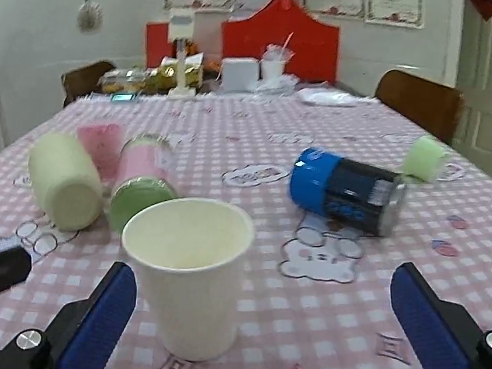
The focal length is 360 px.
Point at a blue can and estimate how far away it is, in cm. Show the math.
Pixel: (358, 194)
Endpoints: (336, 218), (355, 161)
Apparent size = sqrt((355 - 336)^2 + (218 - 161)^2) = 60 px
Physical size ≈ 6.0 cm
Distance from the camera = focal length * physical size / apparent size = 360 * 6.0 / 60 = 36.0 cm
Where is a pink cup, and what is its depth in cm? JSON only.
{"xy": [102, 141], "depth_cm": 42.1}
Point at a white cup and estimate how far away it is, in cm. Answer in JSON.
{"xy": [190, 275], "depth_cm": 16.5}
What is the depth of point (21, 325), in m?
0.207
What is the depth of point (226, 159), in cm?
52.9
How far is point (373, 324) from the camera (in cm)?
24.0
